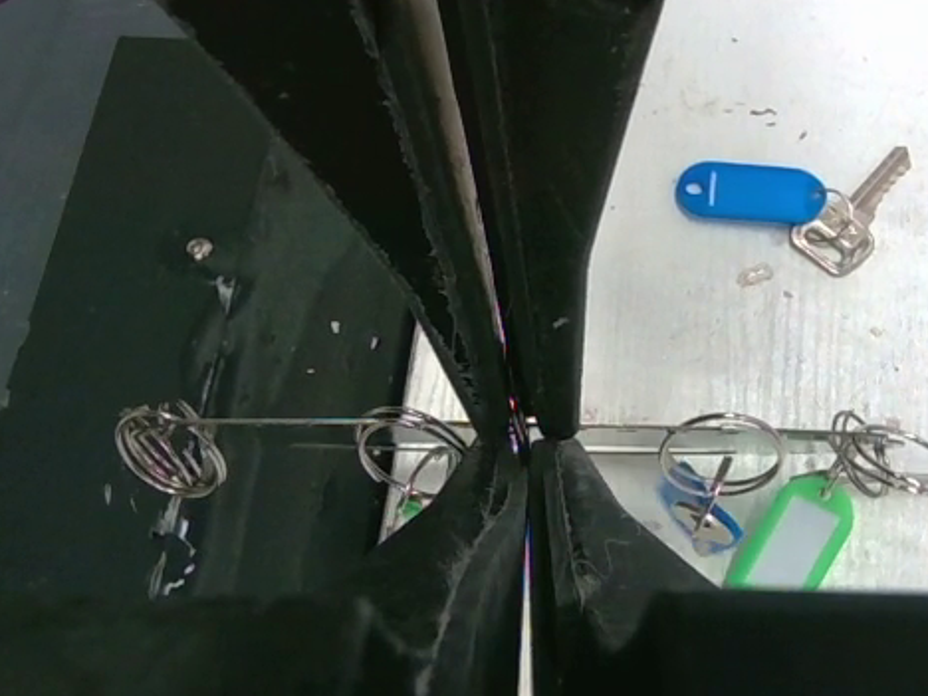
Query: If this photo were rotated a quarter turn anticlockwise, which part would the green key tag at pixel <786, 556> end up in, top or bottom?
Result: Top.
Query: If this photo were cut into a left photo and a right photo, which one, right or left, would the green key tag at pixel <786, 556> mostly fit into?
Result: Right.
